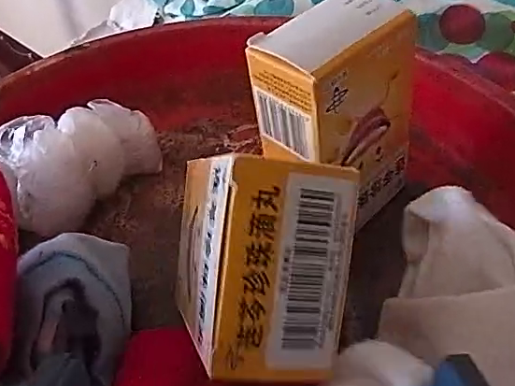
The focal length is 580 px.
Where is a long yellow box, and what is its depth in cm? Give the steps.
Location: (266, 229)
Opposite edges: (254, 380), (274, 160)
Apparent size = √((274 − 254)² + (380 − 160)²) = 221 px
Physical size ≈ 4.9 cm
Depth = focal length × physical size / apparent size = 580 × 4.9 / 221 = 12.9 cm
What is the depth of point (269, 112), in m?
0.185
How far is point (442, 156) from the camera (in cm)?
24.5
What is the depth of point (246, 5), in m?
0.341
